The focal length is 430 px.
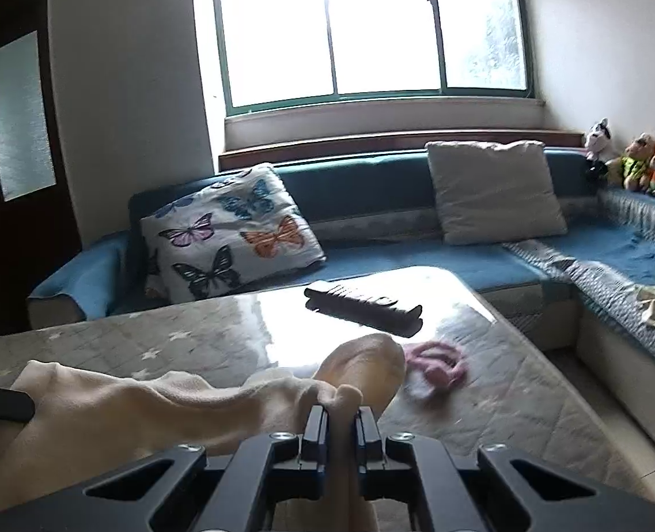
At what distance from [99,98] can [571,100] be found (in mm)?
2664

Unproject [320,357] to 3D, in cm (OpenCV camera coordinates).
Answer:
(-0.8, 9.5, 43.9)

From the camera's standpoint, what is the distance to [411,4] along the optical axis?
2.429 m

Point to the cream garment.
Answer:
[155,410]

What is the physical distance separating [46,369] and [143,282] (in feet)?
5.251

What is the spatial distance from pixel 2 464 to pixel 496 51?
318.2 centimetres

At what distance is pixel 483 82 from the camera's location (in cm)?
261.9

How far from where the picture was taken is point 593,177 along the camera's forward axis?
187.8 centimetres

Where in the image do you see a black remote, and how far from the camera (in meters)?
(366,306), 0.515 meters

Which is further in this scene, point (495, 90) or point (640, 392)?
point (495, 90)

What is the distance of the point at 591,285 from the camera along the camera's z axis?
124.8 centimetres

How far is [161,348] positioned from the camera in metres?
0.493

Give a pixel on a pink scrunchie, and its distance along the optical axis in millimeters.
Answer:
[435,367], 359 millimeters

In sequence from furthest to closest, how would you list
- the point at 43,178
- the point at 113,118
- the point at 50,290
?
the point at 43,178 → the point at 113,118 → the point at 50,290

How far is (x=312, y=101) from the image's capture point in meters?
2.585

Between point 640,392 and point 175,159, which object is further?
point 175,159

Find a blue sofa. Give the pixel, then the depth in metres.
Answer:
(570,255), 1.508 metres

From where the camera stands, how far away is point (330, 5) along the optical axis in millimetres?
2403

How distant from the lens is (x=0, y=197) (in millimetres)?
2073

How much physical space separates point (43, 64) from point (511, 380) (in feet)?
7.887

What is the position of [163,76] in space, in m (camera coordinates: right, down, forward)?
(-0.776, -0.919, 1.806)
